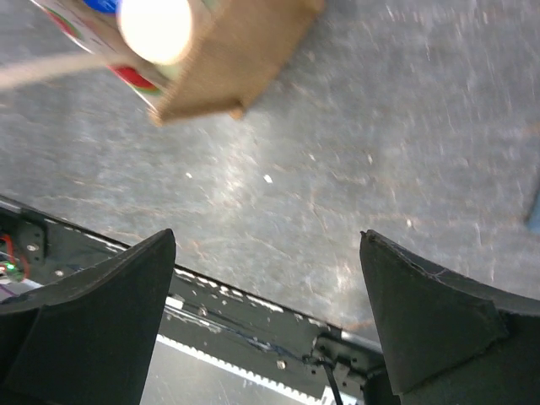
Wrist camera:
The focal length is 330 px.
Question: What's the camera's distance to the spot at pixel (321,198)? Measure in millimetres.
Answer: ~362 mm

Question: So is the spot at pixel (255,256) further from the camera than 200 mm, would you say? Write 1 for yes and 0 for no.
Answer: 1

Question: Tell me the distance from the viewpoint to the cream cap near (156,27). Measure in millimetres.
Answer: ~195 mm

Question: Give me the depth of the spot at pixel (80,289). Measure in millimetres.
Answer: ~82 mm

